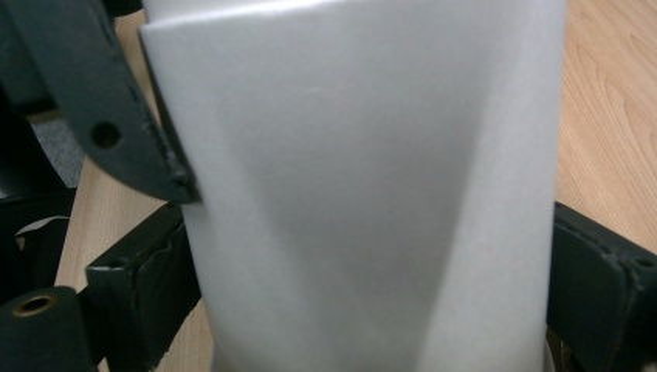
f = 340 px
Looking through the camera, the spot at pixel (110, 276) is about 0.058 meters away.
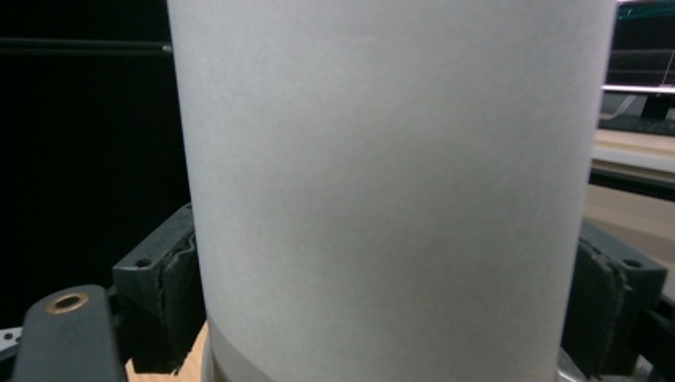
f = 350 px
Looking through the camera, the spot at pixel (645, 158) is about 1.040 meters away.
